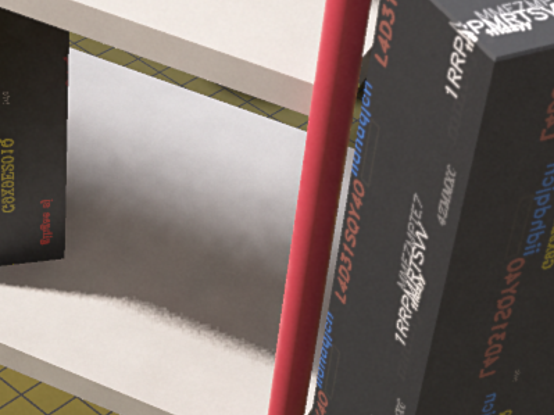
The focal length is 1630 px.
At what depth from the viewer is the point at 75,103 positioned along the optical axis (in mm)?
822

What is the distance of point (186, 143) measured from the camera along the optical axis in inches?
31.72

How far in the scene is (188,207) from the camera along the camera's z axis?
30.21 inches

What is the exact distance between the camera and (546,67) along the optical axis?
420 millimetres
